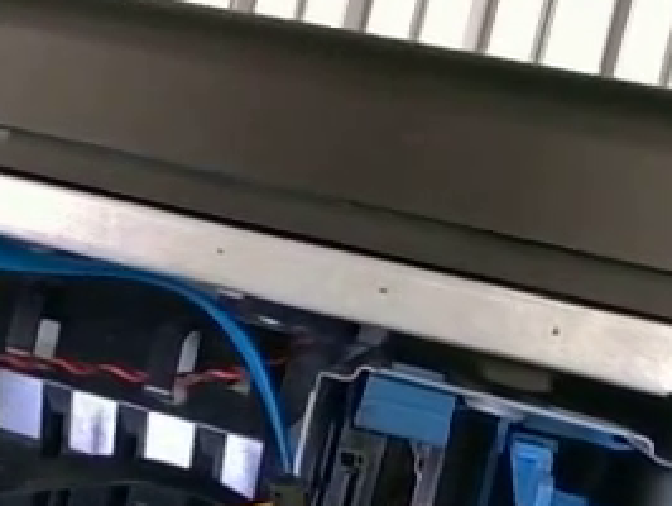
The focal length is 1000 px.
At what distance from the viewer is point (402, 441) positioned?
0.605 feet

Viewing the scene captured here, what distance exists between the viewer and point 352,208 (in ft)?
0.55

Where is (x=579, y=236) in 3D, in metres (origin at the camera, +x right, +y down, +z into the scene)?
(0.038, -0.002, 0.163)

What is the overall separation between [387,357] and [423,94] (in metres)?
0.05

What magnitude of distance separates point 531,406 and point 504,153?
0.144 ft

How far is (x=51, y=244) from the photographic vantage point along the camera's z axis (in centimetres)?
17.5

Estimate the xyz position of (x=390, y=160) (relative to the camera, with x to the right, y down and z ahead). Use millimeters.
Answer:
(8, -15, 167)

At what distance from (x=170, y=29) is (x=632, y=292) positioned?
0.291 feet

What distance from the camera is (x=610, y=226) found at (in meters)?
0.16

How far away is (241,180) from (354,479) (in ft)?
0.20

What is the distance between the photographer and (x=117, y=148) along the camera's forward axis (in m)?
0.17

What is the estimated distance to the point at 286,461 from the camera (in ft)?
0.75

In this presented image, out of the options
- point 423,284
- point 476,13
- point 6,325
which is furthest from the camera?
point 476,13

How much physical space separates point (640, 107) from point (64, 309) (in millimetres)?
141

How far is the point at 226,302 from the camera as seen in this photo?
0.21 m

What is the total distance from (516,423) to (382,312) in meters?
0.05

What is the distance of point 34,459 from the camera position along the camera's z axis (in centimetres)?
25.0

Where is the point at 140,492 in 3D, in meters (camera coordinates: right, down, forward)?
(-0.050, 0.061, 0.245)

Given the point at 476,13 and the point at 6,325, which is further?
the point at 476,13

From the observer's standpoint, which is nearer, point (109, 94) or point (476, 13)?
point (109, 94)

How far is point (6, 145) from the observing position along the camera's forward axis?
0.578 feet

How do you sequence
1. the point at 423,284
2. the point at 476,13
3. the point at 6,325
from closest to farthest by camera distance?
the point at 423,284, the point at 6,325, the point at 476,13
